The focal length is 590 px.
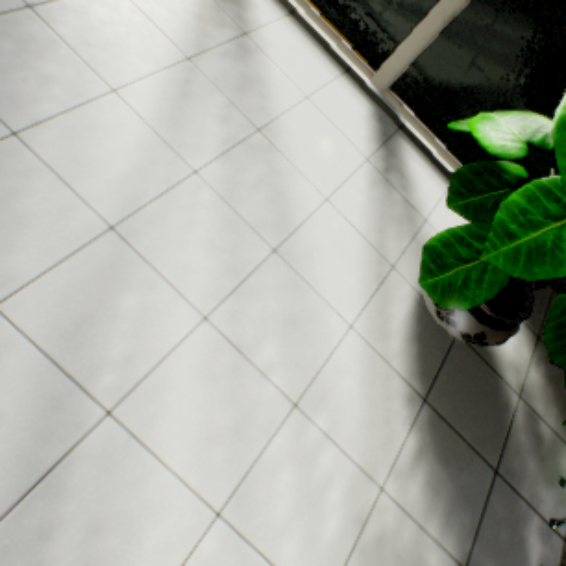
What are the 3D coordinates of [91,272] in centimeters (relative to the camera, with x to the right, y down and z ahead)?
(-67, -5, 231)

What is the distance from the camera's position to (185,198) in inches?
104

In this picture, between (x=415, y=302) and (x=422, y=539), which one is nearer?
(x=422, y=539)

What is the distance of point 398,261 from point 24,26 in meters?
2.04

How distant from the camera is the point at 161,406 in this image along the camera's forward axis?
222cm

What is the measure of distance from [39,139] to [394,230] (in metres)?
1.77

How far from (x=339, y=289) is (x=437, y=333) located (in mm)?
616

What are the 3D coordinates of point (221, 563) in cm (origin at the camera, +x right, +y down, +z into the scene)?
(-18, 90, 210)

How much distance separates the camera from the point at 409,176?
3531 mm

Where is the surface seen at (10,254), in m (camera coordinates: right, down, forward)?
(-0.90, -0.11, 2.20)

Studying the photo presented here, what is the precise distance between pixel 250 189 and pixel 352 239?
1.93 ft

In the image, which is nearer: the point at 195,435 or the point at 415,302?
the point at 195,435

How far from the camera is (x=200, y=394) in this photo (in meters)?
2.31

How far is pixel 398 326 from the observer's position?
2936 millimetres

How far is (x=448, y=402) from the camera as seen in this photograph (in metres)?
2.88

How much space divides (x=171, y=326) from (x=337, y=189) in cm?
125

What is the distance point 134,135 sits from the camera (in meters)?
2.66

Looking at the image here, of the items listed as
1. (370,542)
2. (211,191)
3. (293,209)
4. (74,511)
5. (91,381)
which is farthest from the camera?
(293,209)

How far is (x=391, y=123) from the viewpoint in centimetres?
369

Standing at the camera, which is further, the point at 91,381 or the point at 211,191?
the point at 211,191

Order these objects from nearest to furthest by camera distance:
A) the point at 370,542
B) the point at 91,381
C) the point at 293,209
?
the point at 91,381 → the point at 370,542 → the point at 293,209

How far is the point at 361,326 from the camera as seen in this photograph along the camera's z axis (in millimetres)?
2821

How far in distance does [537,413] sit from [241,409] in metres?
1.76
